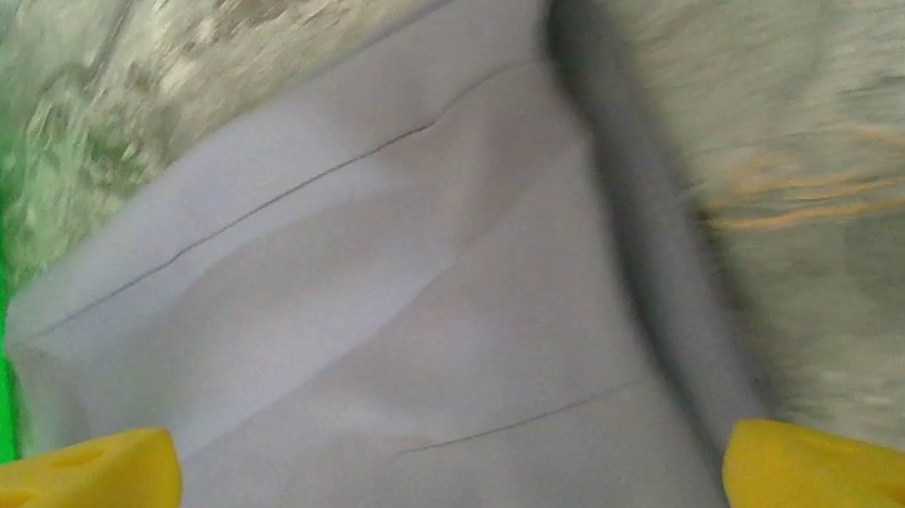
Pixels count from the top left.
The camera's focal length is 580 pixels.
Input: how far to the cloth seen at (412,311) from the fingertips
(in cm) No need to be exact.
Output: 10 centimetres.
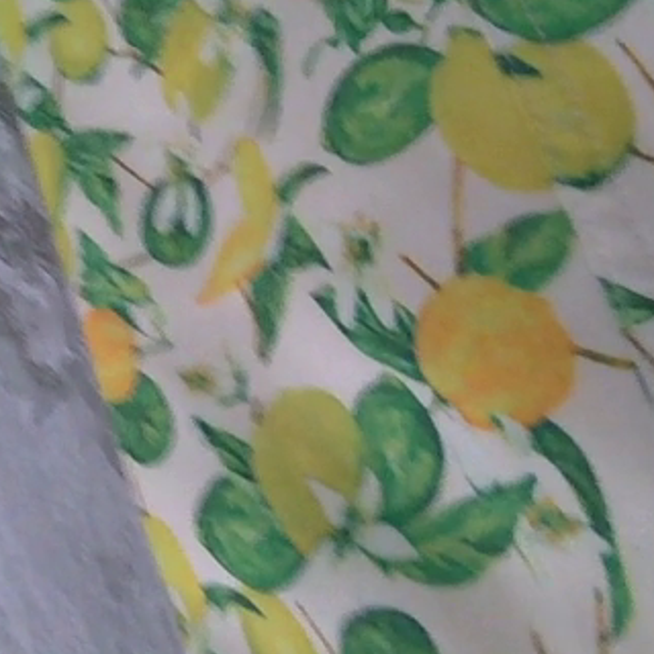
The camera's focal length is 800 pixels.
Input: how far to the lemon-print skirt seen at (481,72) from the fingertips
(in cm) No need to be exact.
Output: 7 centimetres.
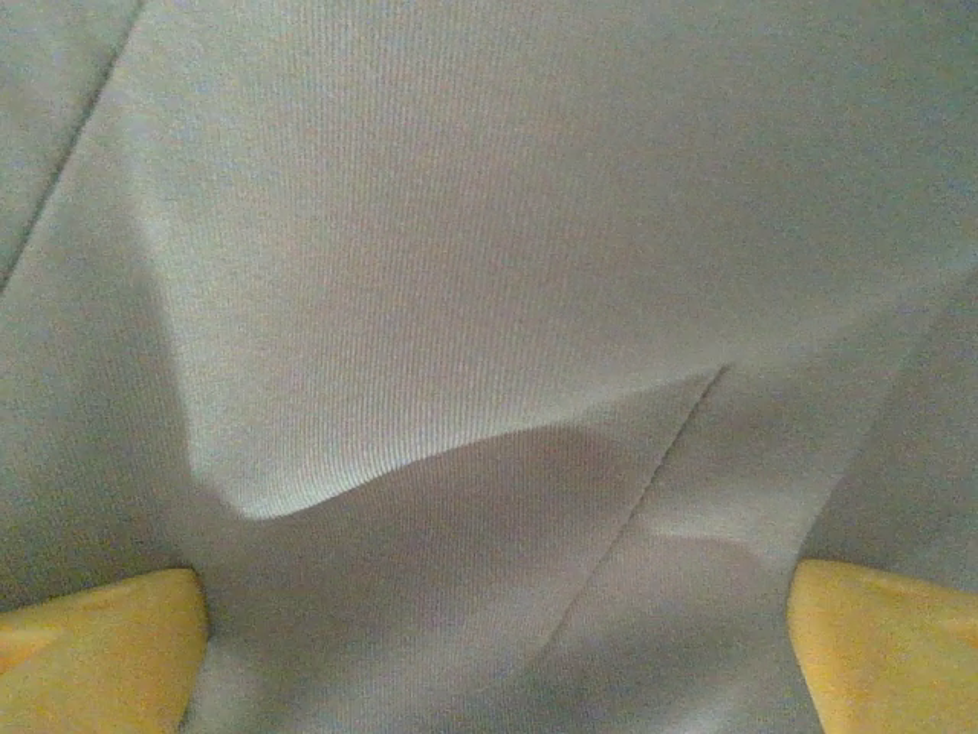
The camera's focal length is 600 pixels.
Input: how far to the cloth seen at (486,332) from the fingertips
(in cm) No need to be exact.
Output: 4 centimetres.
